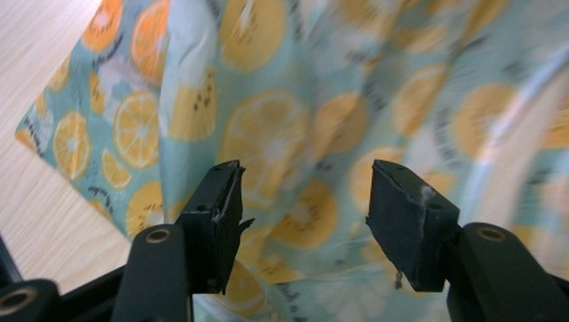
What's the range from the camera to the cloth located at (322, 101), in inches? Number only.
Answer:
6.4
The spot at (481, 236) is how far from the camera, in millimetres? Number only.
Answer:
64
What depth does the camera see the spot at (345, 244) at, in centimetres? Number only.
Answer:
17.1
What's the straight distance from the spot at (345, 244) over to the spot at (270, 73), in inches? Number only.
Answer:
4.2
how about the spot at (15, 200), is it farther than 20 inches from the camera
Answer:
No.
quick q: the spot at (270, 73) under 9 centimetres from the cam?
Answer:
No.
